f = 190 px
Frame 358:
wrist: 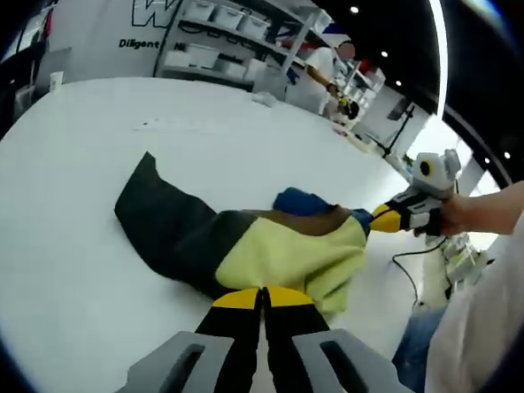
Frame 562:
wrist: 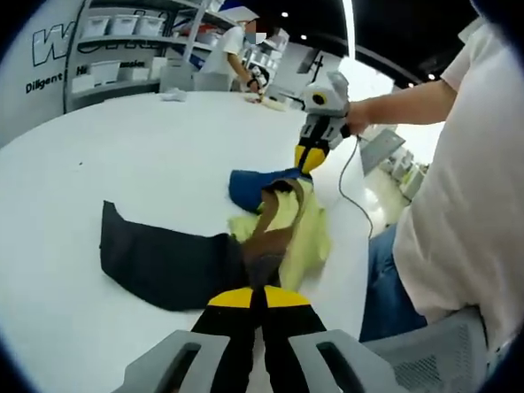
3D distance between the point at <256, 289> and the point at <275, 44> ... 495 centimetres
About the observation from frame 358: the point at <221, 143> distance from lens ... 38 centimetres
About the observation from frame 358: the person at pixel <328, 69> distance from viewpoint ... 120 centimetres
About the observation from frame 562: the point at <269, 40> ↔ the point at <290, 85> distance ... 160 centimetres
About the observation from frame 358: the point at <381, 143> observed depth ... 171 centimetres
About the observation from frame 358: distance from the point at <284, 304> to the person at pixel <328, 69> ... 165 centimetres
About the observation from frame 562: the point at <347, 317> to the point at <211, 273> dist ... 20 centimetres
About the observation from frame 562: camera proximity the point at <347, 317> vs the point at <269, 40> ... the point at <347, 317>
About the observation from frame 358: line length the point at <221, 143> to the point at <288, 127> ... 40 centimetres
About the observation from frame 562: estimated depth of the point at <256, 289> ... 11 centimetres
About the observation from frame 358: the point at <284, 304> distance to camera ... 8 centimetres
